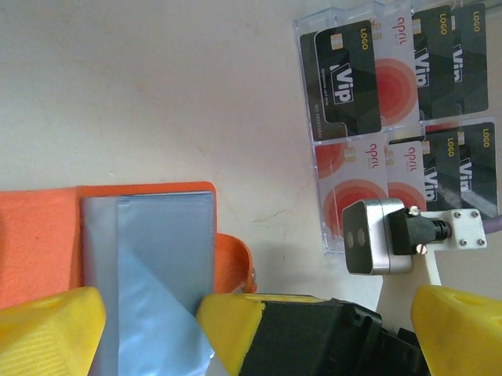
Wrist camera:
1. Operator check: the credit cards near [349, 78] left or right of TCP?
Right
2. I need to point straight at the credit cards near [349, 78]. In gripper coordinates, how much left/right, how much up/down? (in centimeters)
7.4 centimeters right; 4.5 centimeters up
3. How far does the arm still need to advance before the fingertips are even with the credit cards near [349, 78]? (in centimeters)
18.7 centimeters
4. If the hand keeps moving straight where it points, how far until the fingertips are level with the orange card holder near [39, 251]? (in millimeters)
23 millimeters
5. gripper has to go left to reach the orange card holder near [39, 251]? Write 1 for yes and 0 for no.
1
